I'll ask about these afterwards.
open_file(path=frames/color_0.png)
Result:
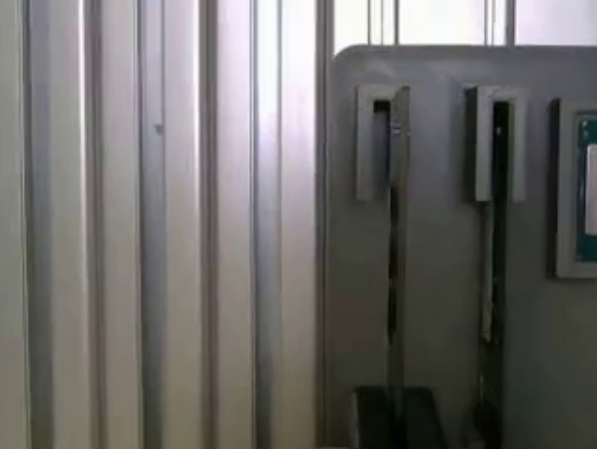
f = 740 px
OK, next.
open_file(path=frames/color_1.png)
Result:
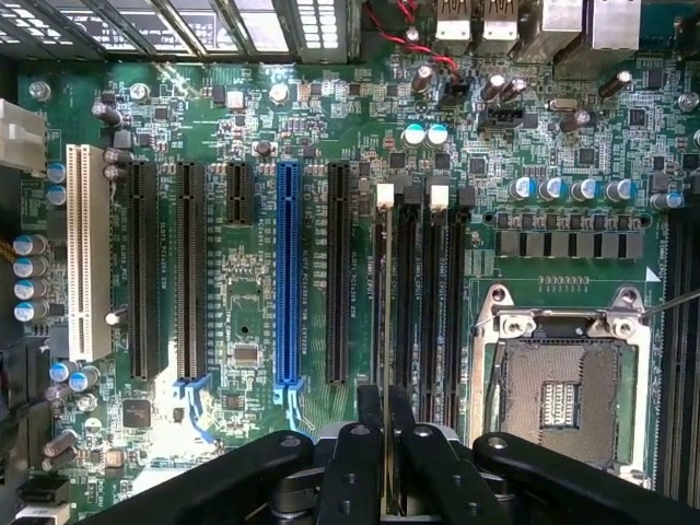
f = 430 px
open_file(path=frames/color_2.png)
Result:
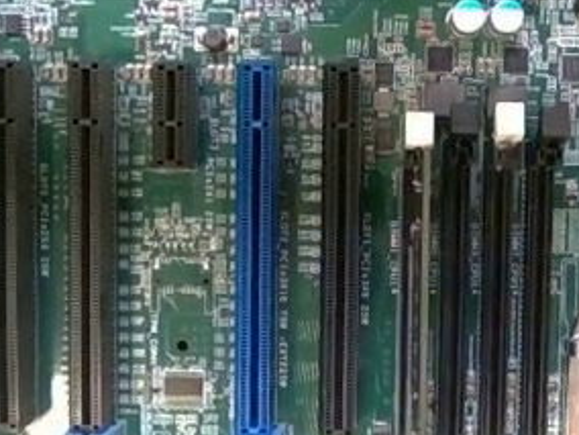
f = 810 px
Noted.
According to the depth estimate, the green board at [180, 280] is twenty-one centimetres from the camera.
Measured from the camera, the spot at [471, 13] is nineteen centimetres away.
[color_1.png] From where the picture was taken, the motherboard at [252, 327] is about eighteen centimetres away.
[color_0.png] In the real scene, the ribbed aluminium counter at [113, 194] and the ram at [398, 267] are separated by ten centimetres, point to point.
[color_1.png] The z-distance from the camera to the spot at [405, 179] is eighteen centimetres.
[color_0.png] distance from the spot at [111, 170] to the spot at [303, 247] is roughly seven centimetres
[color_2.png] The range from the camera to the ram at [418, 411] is twenty centimetres.
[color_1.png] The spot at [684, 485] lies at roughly nineteen centimetres from the camera.
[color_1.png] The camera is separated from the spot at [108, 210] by eighteen centimetres.
